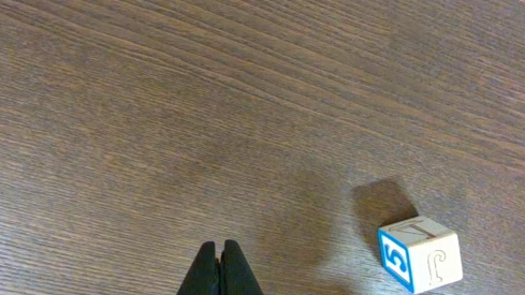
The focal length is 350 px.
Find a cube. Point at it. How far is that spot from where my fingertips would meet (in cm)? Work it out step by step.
Where the fingertips would meet: at (219, 259), depth ≈ 9.5 cm
Cube: at (419, 244), depth ≈ 19.2 cm
Ahead = object depth - fingertip depth = 19.2 - 9.5 = 9.7 cm
Right of the fingertips ≈ 10.9 cm
Down from the fingertips ≈ 2.6 cm
Straight-line distance = √(ahead² + right² + down²) = √(9.7² + 10.9² + 2.6²) = 14.8 cm
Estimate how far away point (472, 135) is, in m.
0.22
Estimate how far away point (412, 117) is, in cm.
21.5
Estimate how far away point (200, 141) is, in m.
0.20
